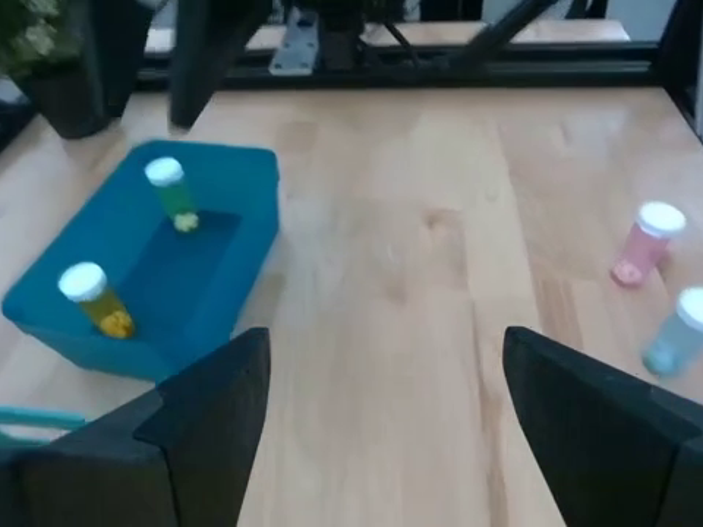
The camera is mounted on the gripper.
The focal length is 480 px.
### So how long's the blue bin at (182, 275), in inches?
7.9 in.

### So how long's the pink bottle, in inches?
2.5 in.

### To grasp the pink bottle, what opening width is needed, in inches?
1.1 in.

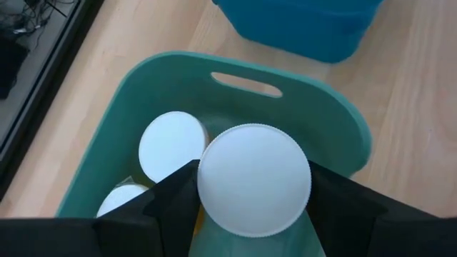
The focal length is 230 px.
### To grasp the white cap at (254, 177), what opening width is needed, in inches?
1.7 in.

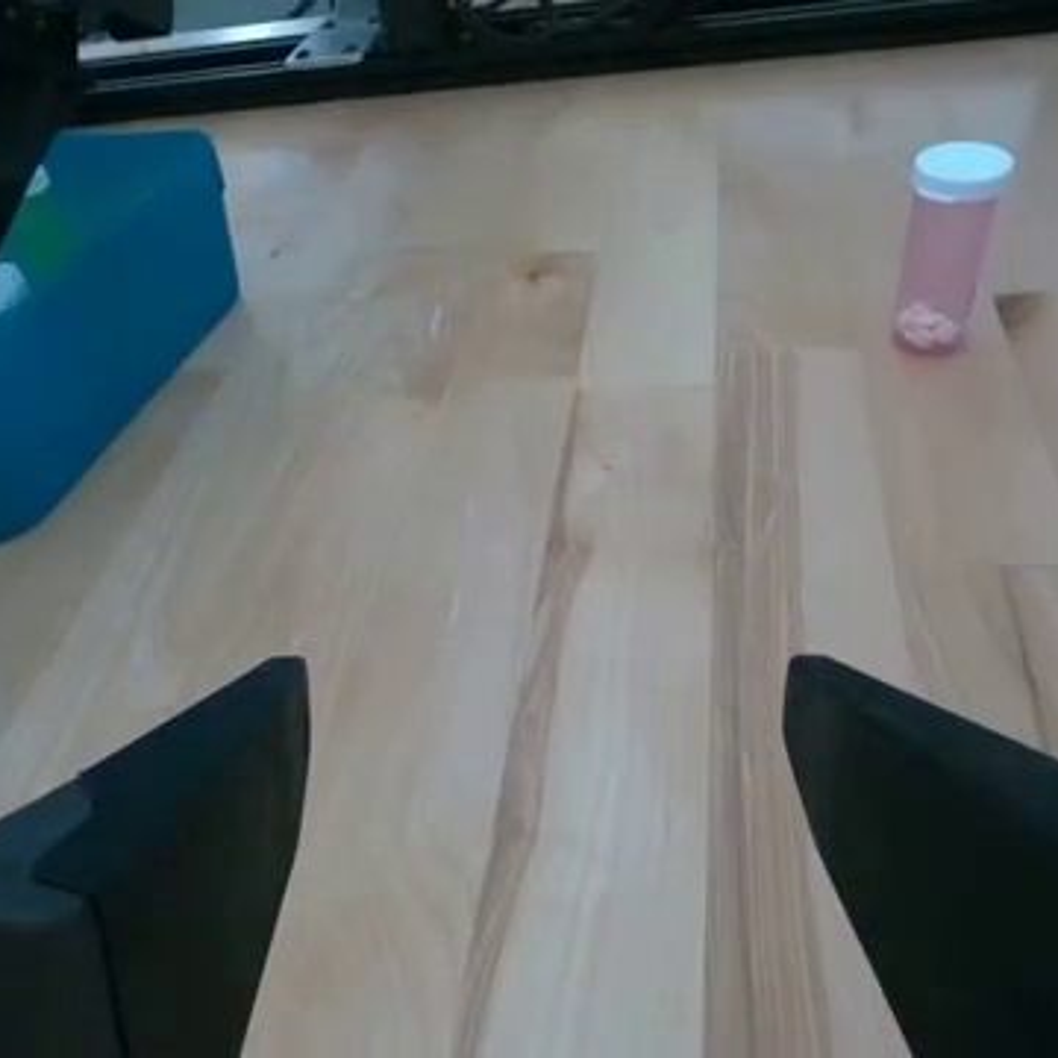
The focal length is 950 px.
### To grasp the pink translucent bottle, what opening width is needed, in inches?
0.9 in.

